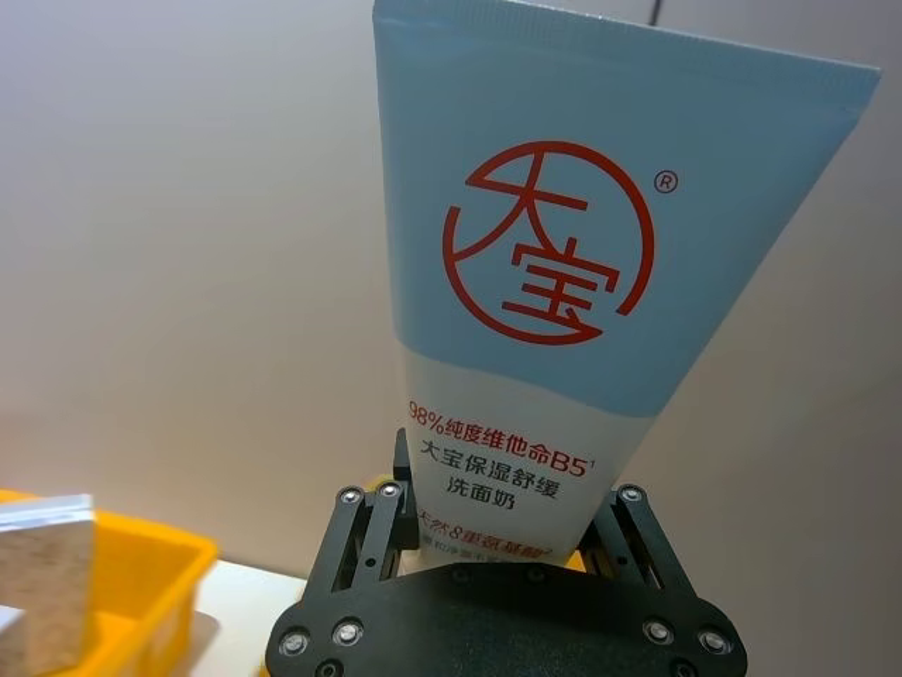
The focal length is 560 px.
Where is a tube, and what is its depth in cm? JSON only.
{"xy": [596, 175], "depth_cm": 8.7}
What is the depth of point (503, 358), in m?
0.109
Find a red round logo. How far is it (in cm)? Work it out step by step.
Location: (568, 271)
Endpoints: (443, 243), (653, 243)
Span in the image = 653 - 443 = 210 px
Real span ≈ 3.6 cm
Depth = focal length * real span / span in the image = 560 * 3.6 / 210 = 9.6 cm
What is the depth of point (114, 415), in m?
0.460
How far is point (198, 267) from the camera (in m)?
0.433
